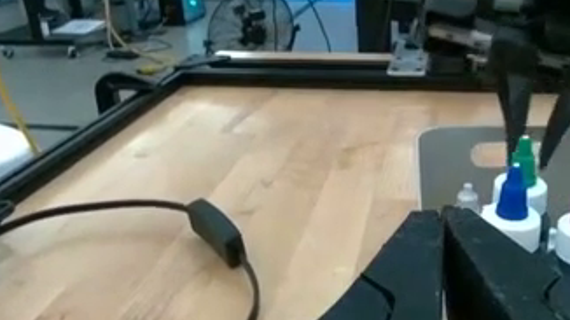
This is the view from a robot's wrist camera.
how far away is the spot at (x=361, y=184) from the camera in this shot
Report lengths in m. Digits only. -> 0.503
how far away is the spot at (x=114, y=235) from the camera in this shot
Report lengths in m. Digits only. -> 0.471
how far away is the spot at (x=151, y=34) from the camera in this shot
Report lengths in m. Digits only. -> 4.291
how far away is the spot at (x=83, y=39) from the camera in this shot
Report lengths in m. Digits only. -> 4.089
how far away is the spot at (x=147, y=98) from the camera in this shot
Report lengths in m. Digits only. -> 0.729
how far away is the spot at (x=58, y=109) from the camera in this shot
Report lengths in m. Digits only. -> 3.128
